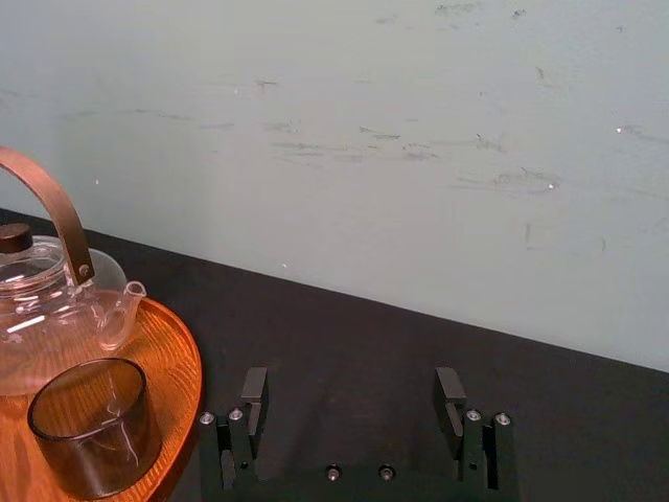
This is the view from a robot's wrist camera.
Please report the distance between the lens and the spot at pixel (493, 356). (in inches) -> 15.6 inches
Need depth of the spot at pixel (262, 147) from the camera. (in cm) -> 44.5 centimetres
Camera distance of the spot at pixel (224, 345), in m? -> 0.400 metres
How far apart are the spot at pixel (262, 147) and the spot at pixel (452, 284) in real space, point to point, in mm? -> 250 millimetres
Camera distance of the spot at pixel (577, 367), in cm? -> 38.4 centimetres
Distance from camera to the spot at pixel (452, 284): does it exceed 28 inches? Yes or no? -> no
